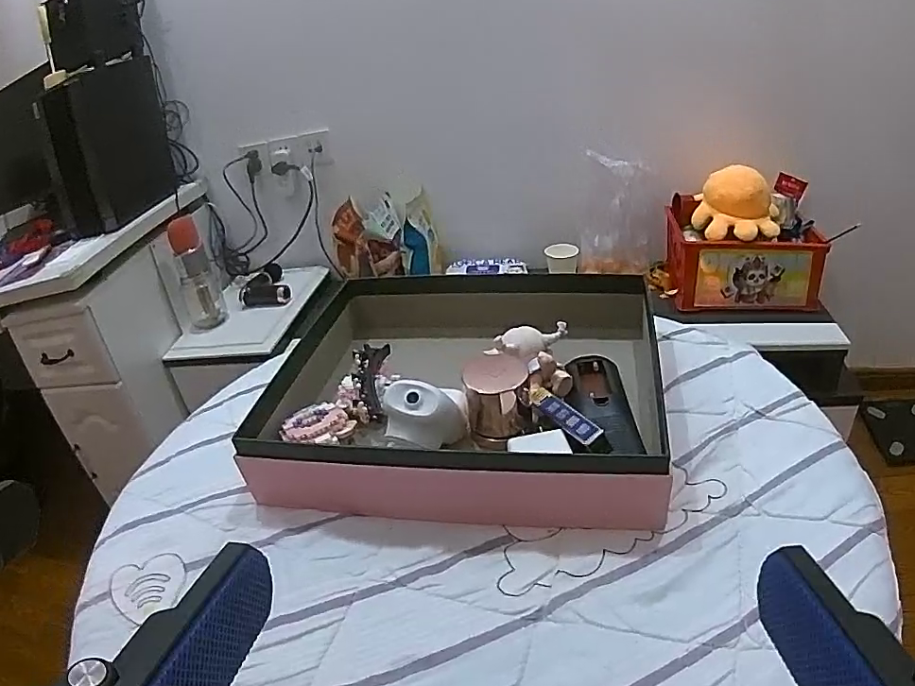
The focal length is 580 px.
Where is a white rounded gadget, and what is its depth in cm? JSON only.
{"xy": [424, 414], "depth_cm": 37.7}
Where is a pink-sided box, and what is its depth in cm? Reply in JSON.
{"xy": [435, 324], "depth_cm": 55.1}
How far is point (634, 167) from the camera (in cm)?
111.2
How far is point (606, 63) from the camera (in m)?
1.108
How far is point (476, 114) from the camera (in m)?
1.198
